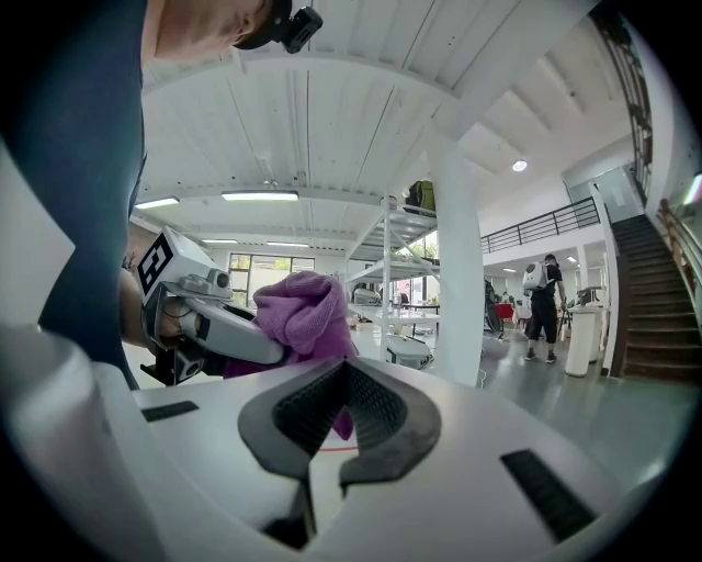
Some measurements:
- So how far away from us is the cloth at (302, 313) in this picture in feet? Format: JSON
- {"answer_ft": 0.4}
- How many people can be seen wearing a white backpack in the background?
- just one
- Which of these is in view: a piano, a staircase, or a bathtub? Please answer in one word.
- staircase
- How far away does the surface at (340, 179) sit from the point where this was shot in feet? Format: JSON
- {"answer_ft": 7.5}
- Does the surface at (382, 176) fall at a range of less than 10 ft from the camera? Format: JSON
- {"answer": true}
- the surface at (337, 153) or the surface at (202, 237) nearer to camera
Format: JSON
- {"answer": "surface at (337, 153)"}
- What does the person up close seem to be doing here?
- handling a purple towel with grippers
